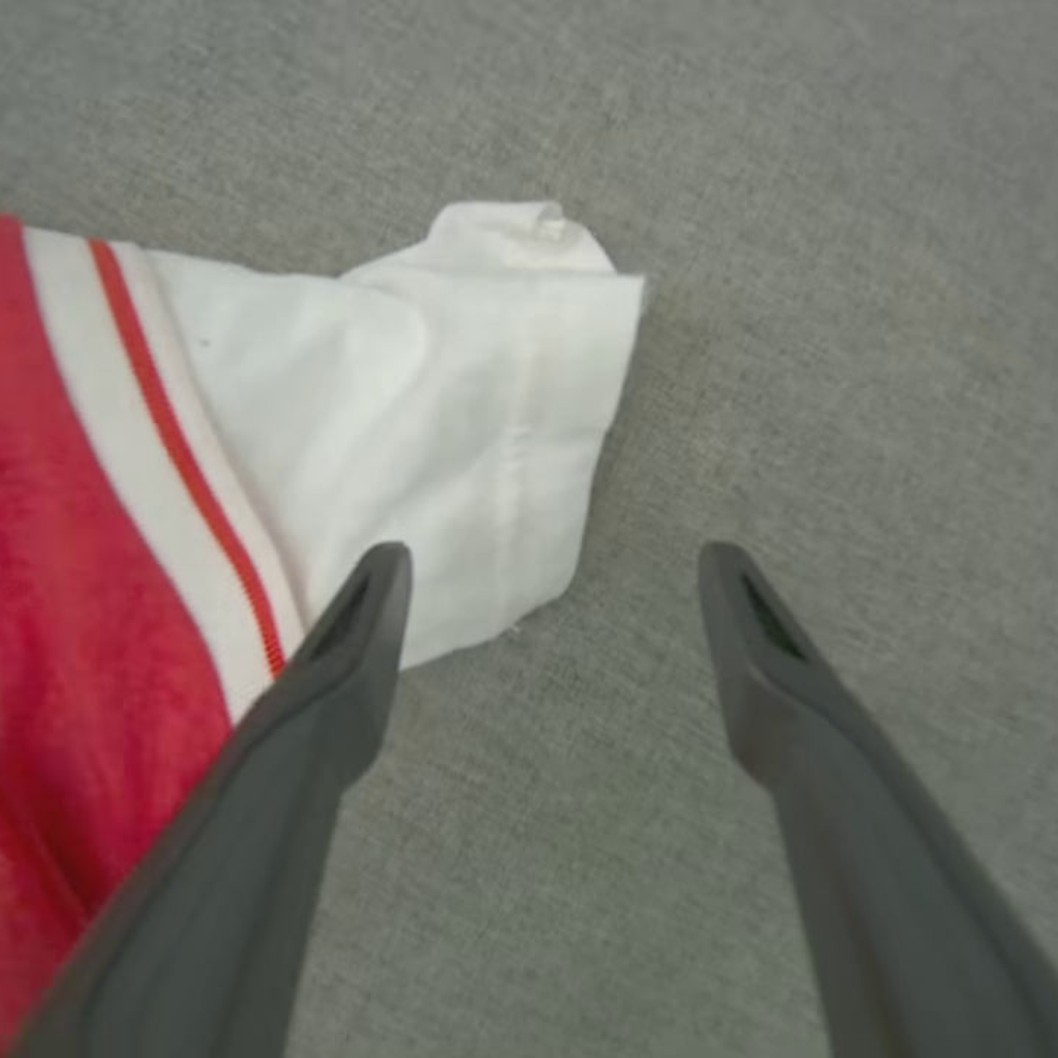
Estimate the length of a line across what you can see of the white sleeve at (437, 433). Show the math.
Physical size ≈ 6.7 cm
Opposite edges: (233, 466), (616, 405)
Size in pixels = √((616 − 233)² + (466 − 405)²) = 388 px
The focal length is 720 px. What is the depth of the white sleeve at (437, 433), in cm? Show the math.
Depth = focal length × physical size / size in pixels = 720 × 6.7 / 388 = 12.4 cm
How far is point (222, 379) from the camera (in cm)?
12.0
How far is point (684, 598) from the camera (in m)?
0.152
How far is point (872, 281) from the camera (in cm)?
16.4
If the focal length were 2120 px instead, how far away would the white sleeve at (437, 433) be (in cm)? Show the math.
Depth = focal length × physical size / size in pixels = 2120 × 6.7 / 388 = 36.6 cm
